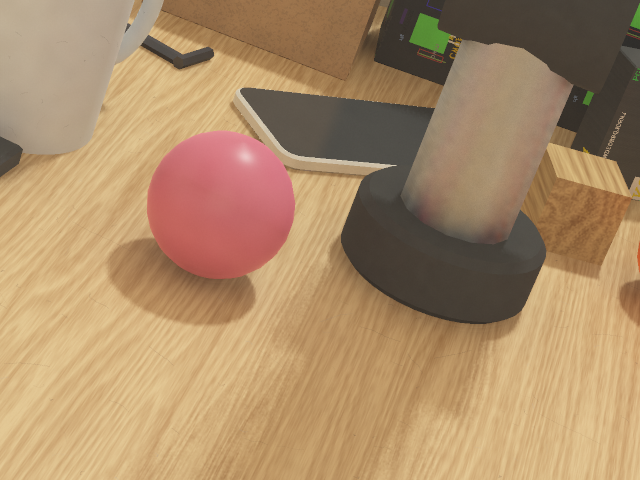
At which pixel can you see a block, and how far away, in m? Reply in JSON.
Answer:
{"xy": [577, 203], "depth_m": 1.042}

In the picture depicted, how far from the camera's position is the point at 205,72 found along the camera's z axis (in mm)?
1112

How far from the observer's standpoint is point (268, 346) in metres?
0.87

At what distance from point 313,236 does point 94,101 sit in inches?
4.92

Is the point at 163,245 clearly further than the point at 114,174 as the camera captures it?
No

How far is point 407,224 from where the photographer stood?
0.94 metres

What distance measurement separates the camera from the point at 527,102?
3.005 ft

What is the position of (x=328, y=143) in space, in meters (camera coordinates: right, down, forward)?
(0.005, -0.051, 1.062)

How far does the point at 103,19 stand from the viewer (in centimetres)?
93.7

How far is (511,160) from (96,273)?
20.1 centimetres

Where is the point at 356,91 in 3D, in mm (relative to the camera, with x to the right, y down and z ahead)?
(21, -86, 1160)

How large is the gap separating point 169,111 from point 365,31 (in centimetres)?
17.7

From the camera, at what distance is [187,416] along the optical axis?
805 millimetres

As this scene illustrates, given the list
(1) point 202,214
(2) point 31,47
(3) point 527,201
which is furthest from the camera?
(3) point 527,201

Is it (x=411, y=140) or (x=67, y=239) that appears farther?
(x=411, y=140)

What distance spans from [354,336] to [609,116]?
0.931 ft

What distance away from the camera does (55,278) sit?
865mm

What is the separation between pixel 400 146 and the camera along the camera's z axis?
1.09 m
